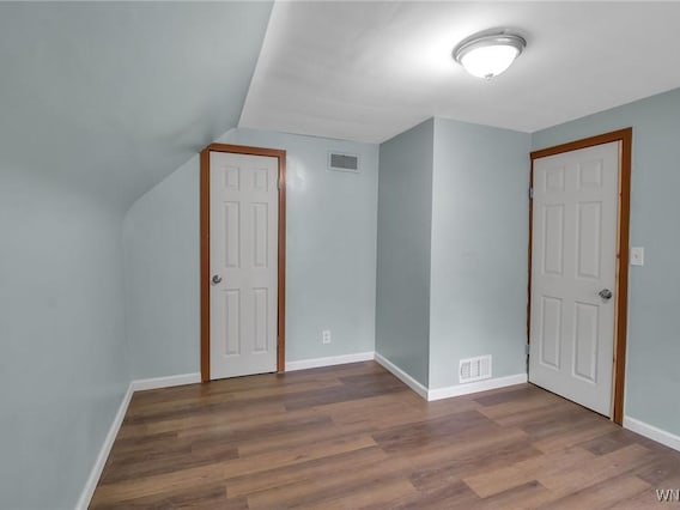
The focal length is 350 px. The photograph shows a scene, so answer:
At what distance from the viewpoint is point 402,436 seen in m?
2.30

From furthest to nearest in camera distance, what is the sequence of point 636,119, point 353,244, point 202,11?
point 353,244 > point 636,119 > point 202,11

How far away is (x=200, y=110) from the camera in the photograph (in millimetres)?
1936

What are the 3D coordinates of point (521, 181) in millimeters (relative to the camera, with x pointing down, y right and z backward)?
(-649, 1602, -3071)

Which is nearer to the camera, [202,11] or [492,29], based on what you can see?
[202,11]

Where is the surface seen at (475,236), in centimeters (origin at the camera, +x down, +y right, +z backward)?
(-16, 115, -294)

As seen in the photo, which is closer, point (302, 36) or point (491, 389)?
point (302, 36)

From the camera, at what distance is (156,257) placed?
2.91 m

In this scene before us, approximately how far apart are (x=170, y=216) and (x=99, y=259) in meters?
0.91

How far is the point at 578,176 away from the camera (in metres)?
2.68

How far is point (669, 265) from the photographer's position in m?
2.16

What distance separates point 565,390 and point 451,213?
170 centimetres

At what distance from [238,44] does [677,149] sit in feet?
8.49

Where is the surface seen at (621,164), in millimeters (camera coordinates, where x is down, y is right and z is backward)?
(-625, 1952, -2398)

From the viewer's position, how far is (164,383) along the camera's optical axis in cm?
297

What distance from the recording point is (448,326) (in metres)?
2.87

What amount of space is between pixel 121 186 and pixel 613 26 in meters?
2.62

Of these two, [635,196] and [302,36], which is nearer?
[302,36]

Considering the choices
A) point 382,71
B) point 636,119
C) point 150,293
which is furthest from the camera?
point 150,293

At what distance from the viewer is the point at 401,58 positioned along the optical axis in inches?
71.4

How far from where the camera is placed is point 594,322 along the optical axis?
8.51 ft

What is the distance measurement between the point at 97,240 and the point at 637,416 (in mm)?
3607

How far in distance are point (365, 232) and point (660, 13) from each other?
8.34ft
